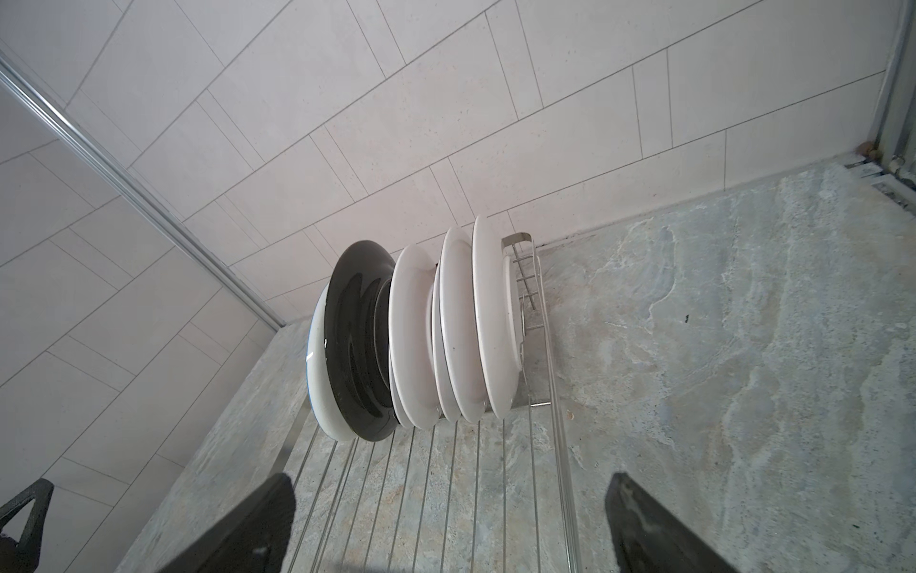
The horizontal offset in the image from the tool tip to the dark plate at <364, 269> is 0.080 meters to the left.
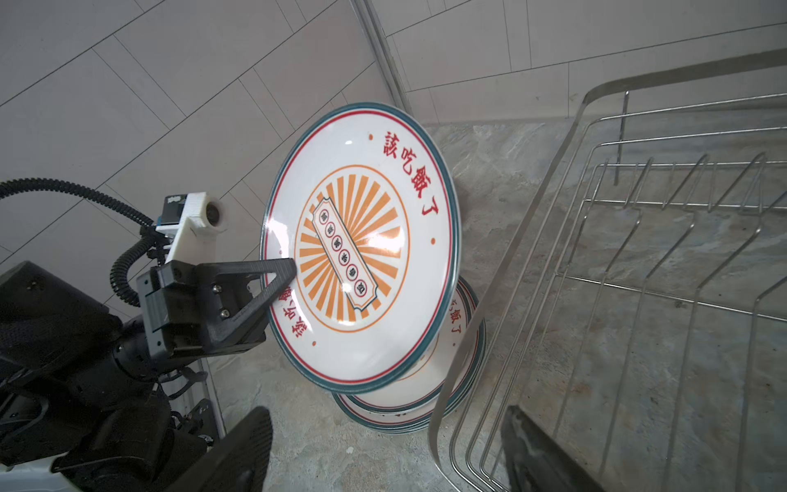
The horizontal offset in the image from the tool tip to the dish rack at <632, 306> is 0.247 meters to the right.
